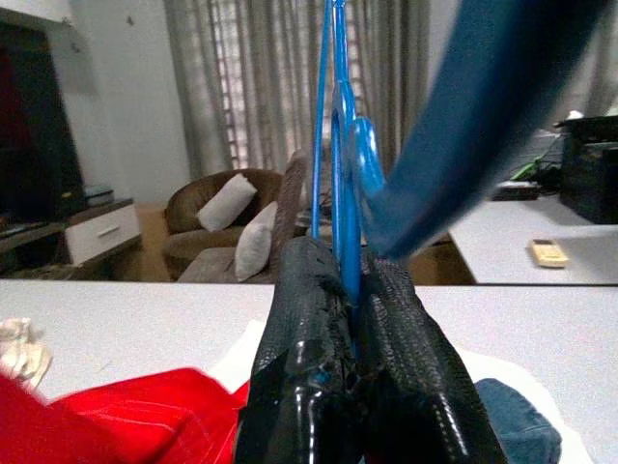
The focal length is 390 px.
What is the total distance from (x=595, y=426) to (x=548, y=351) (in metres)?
0.116

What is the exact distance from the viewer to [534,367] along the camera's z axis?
442mm

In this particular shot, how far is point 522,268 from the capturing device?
0.704m

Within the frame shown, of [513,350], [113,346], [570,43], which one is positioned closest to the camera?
[570,43]

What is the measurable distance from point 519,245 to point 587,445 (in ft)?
1.725

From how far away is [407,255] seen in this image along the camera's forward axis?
60 millimetres

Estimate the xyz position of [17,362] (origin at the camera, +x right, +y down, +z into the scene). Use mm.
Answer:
(-385, 178, 528)

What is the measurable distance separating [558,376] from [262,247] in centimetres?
104.8

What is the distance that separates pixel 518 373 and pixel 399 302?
0.424m

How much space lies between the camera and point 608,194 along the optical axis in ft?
2.785

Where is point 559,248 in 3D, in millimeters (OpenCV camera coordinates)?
(499, 39, 767)

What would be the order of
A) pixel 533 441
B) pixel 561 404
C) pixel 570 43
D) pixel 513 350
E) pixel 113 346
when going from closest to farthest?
pixel 570 43 < pixel 533 441 < pixel 561 404 < pixel 513 350 < pixel 113 346

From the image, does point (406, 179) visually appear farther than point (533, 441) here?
No

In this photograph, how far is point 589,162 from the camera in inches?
35.07

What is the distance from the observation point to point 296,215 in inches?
55.99

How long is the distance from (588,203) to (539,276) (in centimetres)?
36.9

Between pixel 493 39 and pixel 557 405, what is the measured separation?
459mm

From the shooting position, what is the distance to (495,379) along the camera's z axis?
0.361 m

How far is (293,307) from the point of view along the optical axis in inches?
2.55

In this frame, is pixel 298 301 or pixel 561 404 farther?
pixel 561 404

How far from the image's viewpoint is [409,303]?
7.0 centimetres

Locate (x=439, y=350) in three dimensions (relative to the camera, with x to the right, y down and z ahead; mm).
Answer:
(21, 19, 62)

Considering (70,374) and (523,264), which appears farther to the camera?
(523,264)
